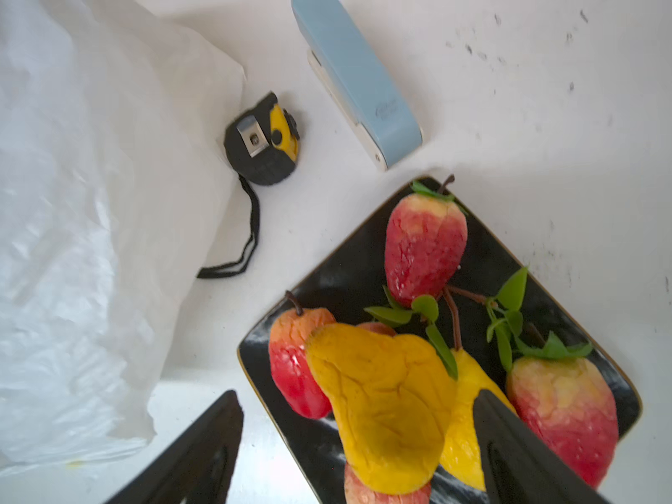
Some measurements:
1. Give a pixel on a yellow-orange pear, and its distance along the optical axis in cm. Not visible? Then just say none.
x=380, y=401, 13.2 cm
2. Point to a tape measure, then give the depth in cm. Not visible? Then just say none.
x=263, y=140, 24.4 cm
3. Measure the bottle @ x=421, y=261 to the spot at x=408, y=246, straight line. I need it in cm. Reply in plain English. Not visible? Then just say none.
none
